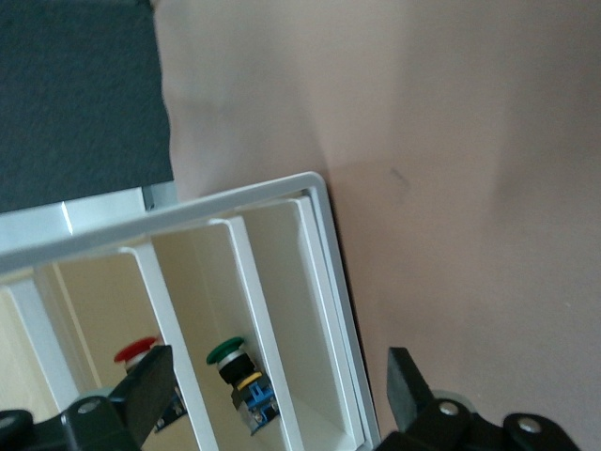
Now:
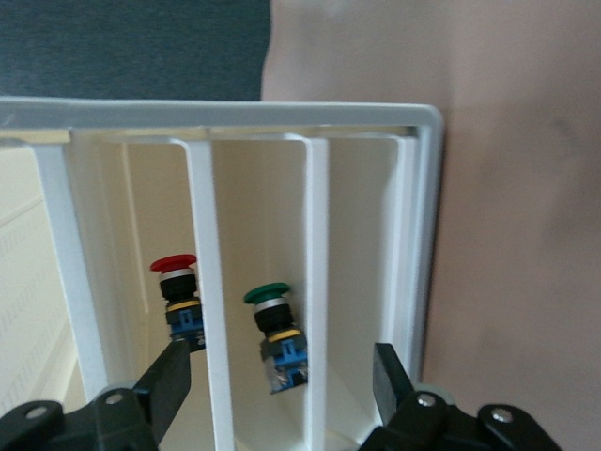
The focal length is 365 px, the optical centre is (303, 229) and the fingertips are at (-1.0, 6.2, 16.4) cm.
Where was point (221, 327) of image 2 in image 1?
[196, 389]
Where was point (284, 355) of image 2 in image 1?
[253, 397]
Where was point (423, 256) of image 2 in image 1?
[340, 282]
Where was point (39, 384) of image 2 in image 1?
out of view
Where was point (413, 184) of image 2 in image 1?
[317, 230]
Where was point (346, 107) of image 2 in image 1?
[249, 190]
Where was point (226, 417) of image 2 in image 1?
out of view
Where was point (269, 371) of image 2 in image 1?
[245, 415]
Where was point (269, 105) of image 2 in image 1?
[192, 204]
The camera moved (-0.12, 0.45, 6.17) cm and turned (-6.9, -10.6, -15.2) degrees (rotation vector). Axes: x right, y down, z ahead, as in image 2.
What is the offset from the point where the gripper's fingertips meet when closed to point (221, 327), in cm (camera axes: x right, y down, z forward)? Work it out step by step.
Same point in image 1: (196, 389)
Lens distortion: small, but the parallax is too slight for a reliable depth
Depth ~ 21.1 cm
Right of the camera = (x - centre x) * depth / focal length = (221 - 303) * 21.1 / 365 = -4.7 cm
Down from the camera = (y - centre y) * depth / focal length = (327 - 229) * 21.1 / 365 = 5.7 cm
Offset = (right, down, depth) - fingertips = (-4.7, 5.7, 21.1) - (-1.0, 6.2, 16.4) = (-3.7, -0.5, 4.7) cm
Between the fingers? no
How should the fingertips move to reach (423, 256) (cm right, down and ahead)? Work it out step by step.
Same point in image 1: (340, 282)
Lens distortion: small, but the parallax is too slight for a reliable depth
Depth ~ 25.8 cm
Right of the camera = (x - centre x) * depth / focal length = (423 - 303) * 25.8 / 365 = 8.5 cm
Down from the camera = (y - centre y) * depth / focal length = (256 - 229) * 25.8 / 365 = 1.9 cm
Offset = (right, down, depth) - fingertips = (8.5, 1.9, 25.8) - (-1.0, 6.2, 16.4) = (9.5, -4.3, 9.4) cm
Between the fingers? no
